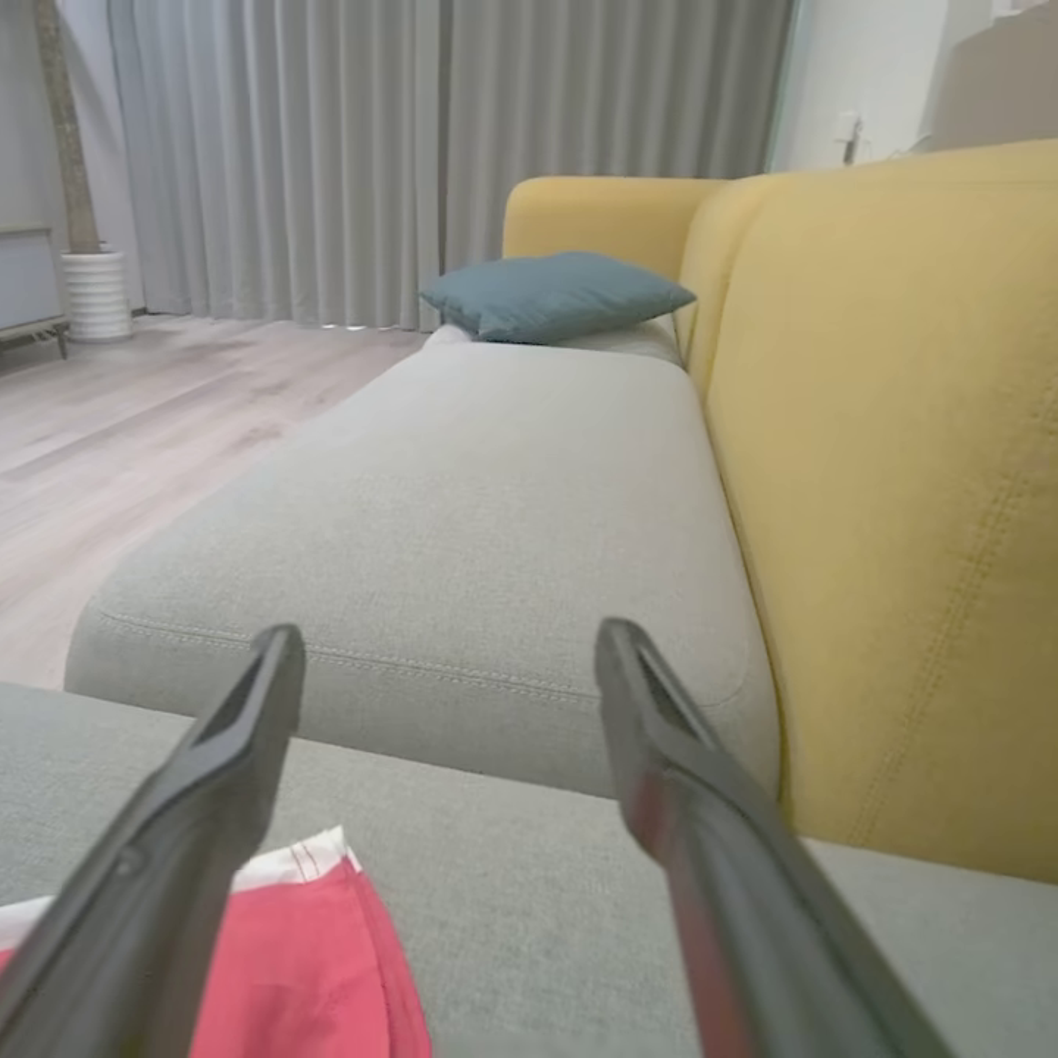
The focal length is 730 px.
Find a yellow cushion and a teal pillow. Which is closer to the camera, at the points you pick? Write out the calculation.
Yellow cushion: at (1042, 398), depth ≈ 31.6 cm
Teal pillow: at (519, 299), depth ≈ 149.0 cm
Depths: 31.6 < 149.0
Closer: yellow cushion
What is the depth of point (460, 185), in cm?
331.4
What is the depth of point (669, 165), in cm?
308.6
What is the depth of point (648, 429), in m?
0.955
